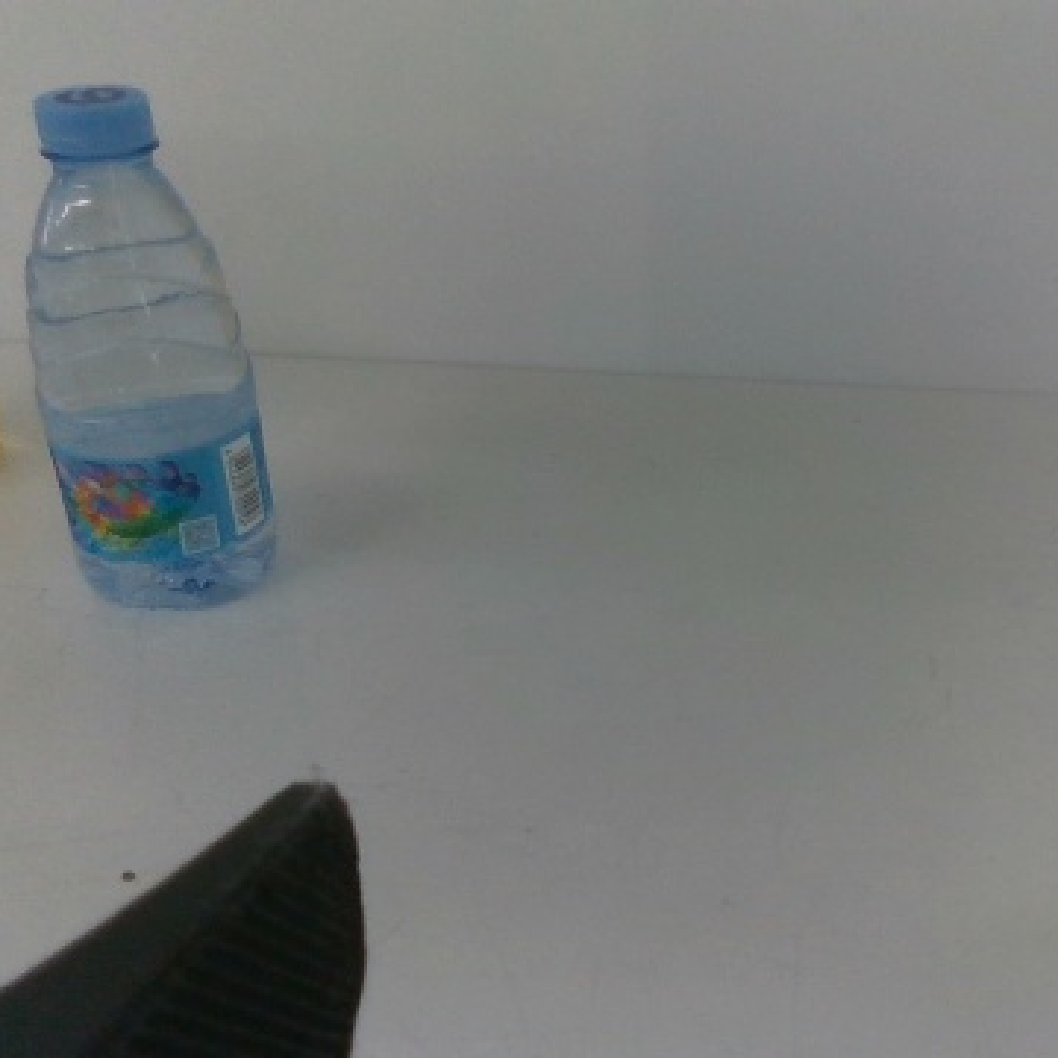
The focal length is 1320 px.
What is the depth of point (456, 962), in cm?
31.7
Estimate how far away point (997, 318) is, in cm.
61.3
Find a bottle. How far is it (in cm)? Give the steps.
Location: (139, 351)
Endpoints: (77, 89), (196, 607)
Span in the image = √((196 - 77)² + (607 - 89)²) = 531 px
Real span ≈ 16.4 cm
Distance from the camera = focal length · real span / span in the image = 1320 · 16.4 / 531 = 40.8 cm
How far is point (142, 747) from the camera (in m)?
0.385
